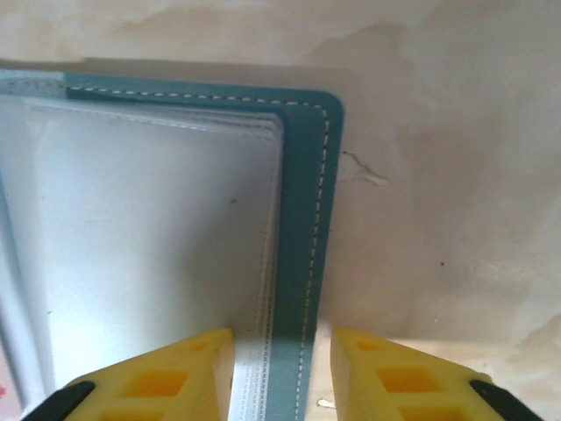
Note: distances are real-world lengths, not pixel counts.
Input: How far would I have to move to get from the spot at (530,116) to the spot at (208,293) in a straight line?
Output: Best guess: 8.6 cm.
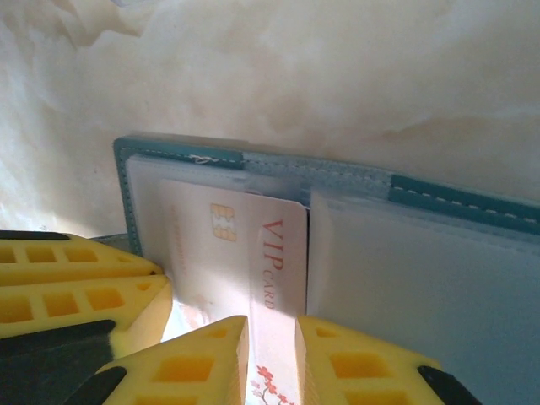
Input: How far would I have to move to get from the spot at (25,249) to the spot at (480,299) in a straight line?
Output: Best guess: 12.8 cm.
